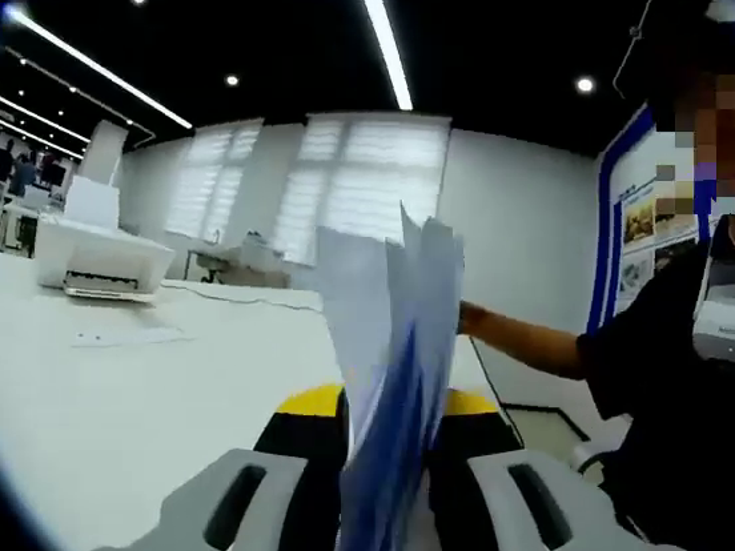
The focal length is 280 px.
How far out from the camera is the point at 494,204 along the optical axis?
89.56 inches

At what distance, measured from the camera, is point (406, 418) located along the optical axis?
82 millimetres

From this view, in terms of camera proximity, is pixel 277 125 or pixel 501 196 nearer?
pixel 501 196

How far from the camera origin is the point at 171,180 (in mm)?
3610

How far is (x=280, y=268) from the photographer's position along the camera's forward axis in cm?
261.0

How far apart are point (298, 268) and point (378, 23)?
2.286 metres

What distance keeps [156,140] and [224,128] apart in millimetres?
2271

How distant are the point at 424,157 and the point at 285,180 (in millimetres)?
1531

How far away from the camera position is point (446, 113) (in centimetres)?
251.3

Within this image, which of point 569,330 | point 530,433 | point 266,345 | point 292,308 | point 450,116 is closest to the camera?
point 266,345

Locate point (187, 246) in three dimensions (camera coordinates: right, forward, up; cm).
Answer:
(-248.8, 327.5, 35.3)

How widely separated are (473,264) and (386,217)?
899mm

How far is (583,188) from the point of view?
79.14 inches

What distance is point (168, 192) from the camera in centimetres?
358.3

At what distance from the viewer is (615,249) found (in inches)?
61.08

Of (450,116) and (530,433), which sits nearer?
(530,433)

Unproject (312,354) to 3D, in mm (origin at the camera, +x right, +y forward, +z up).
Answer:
(-123, 602, -177)

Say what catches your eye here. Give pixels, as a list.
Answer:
- large white table (91, 405)
- white printer (97, 256)
